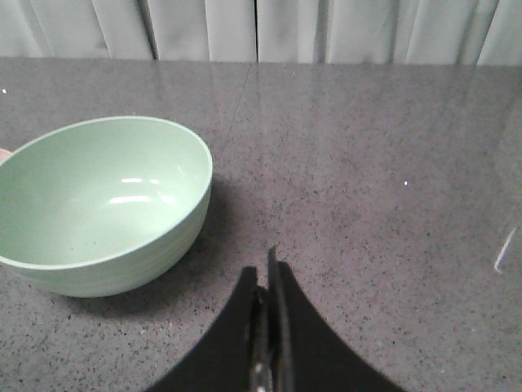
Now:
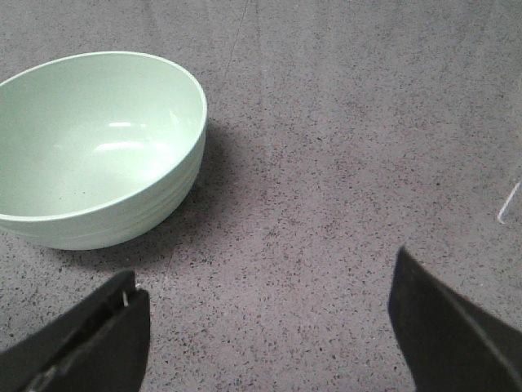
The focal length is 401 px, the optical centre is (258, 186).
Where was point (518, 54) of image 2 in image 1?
[498, 115]
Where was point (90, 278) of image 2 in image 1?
[98, 324]
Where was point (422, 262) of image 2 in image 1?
[415, 308]
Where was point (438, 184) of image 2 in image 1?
[428, 234]
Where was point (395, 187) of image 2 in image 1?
[388, 237]
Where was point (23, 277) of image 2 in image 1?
[33, 324]
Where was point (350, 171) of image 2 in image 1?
[345, 222]
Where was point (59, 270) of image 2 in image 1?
[68, 317]
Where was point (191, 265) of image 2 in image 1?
[194, 311]
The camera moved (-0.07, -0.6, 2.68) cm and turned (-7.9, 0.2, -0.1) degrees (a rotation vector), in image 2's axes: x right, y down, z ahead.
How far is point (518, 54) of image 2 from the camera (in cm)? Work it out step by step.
Match in image 1: (498, 115)
Lens distortion: small
Corrected for the turn = (498, 115) rotated by (7.9, -0.2, 0.1) degrees = (505, 57)
Disparity in x = 505 − 518 = -13 px
Pixels from centre = 505 − 258 = 247 px
Depth = (focal length × move right − pixels from centre × move ahead) / disparity = (401 × (-0.07) − 247 × 2.68) / (-13) = (-28.07 − 661.96) / (-13) = -690.03 / (-13) = 53.1 cm
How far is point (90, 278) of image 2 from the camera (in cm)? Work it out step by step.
Match in image 1: (98, 324)
Lens distortion: small
Corrected for the turn = (98, 324) rotated by (7.9, -0.2, 0.1) degrees = (102, 264)
Disparity in y = 264 − 278 = -14 px
Pixels from centre = 264 − 186 = 78 px
Depth = (focal length × move down − pixels from centre × move ahead) / disparity = (401 × (-0.6) − 78 × 2.68) / (-14) = (-240.6 − 209.04) / (-14) = -449.64 / (-14) = 32.1 cm
